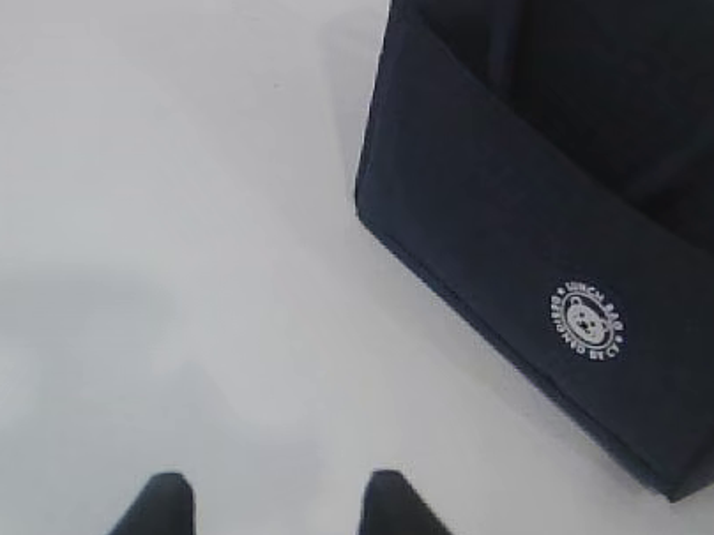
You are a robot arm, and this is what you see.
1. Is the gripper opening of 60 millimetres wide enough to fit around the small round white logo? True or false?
True.
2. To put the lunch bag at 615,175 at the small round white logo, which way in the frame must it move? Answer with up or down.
down
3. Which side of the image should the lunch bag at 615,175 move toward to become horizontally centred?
left
